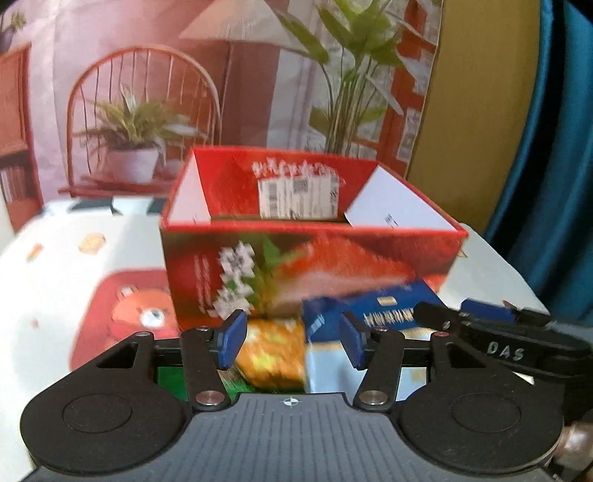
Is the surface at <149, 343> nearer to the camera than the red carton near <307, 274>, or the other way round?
the surface at <149, 343>
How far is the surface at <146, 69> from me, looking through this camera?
0.443 meters
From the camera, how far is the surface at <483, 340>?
0.129 meters
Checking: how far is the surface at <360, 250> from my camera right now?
0.235 meters
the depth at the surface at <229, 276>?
0.224 meters
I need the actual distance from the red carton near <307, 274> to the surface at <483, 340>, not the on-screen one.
0.153 meters
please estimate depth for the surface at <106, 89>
0.441 meters
